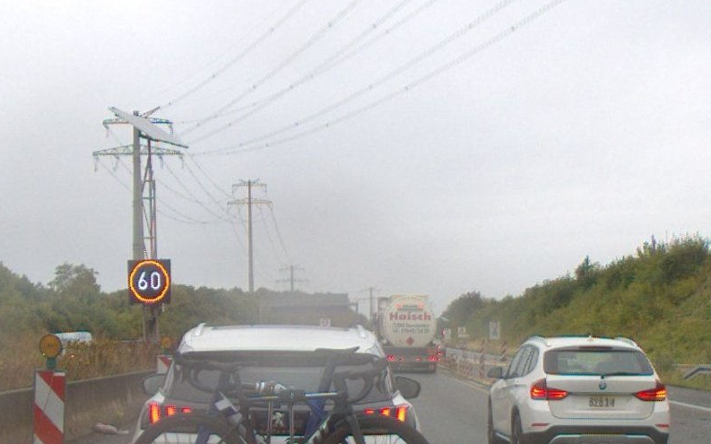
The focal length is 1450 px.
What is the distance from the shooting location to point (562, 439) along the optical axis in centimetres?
1595

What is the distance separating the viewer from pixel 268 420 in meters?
7.94

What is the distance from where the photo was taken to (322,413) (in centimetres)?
766

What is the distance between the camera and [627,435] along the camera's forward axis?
15.9 m
